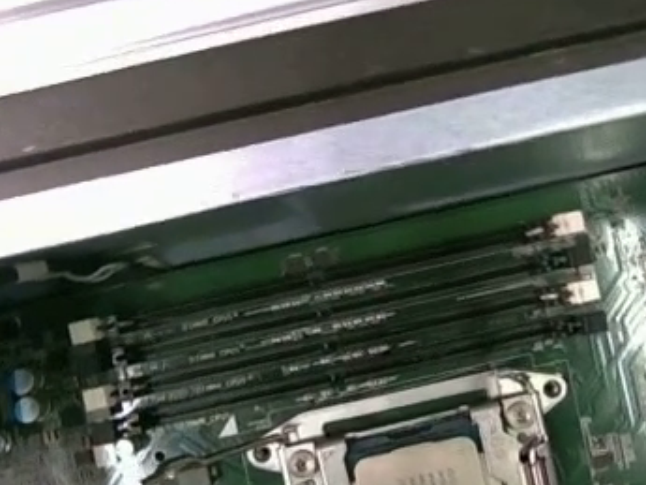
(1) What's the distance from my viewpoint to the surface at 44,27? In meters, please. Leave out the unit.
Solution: 0.268
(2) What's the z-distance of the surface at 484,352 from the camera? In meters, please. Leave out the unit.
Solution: 0.231
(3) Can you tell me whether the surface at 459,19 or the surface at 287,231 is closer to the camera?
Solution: surface at 459,19
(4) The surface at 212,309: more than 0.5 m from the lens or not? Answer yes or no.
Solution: No.
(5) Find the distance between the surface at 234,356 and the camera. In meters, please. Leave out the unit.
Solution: 0.237
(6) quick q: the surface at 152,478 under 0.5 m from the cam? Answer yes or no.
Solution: Yes.
